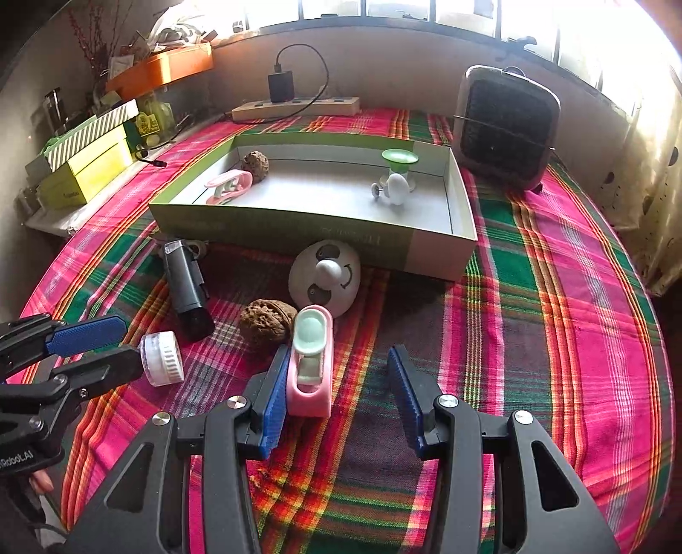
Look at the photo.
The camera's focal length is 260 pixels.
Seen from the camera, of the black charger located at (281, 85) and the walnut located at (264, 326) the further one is the black charger.
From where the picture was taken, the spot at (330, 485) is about 0.090 metres away.
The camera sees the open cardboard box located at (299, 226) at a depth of 0.153 metres.
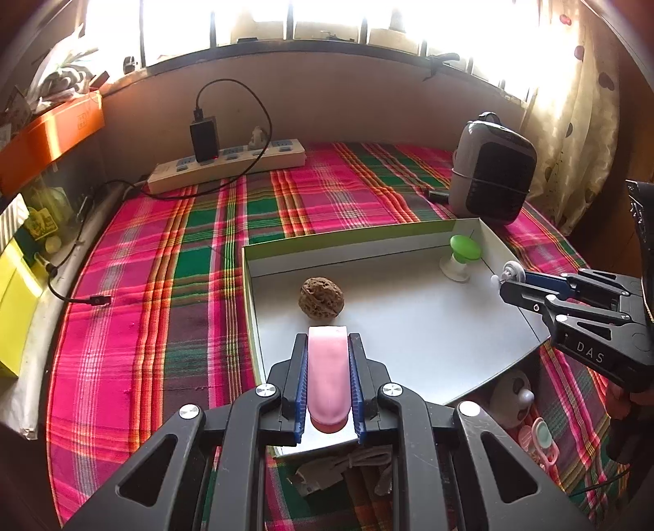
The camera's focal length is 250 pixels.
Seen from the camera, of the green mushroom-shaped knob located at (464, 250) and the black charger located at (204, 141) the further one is the black charger.
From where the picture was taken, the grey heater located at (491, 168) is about 0.231 metres away.
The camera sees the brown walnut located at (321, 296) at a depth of 0.168 metres.
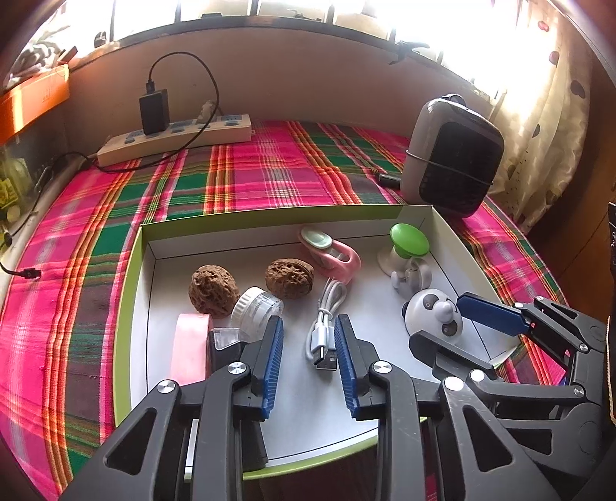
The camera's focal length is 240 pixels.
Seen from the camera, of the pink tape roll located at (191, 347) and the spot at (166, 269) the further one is the spot at (166, 269).
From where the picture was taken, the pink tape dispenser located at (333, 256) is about 0.160 metres away.
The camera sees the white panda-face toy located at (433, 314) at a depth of 0.139 metres.
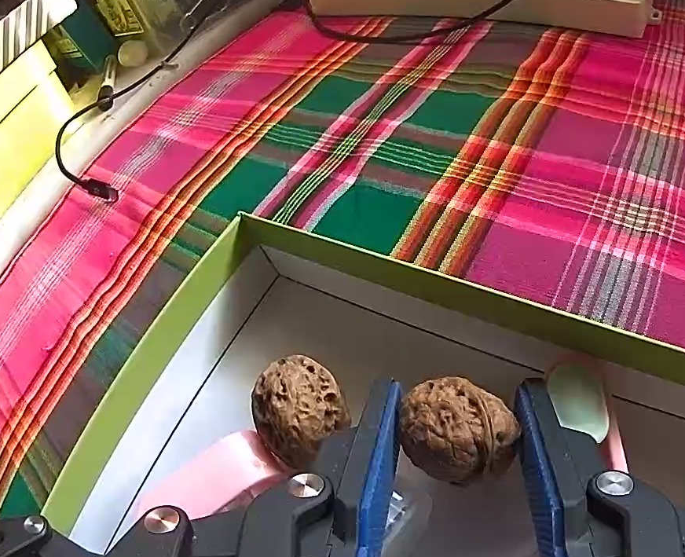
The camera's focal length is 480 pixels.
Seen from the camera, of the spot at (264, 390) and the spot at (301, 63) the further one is the spot at (301, 63).
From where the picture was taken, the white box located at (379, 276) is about 0.141 metres away.
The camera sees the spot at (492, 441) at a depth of 0.100 metres.
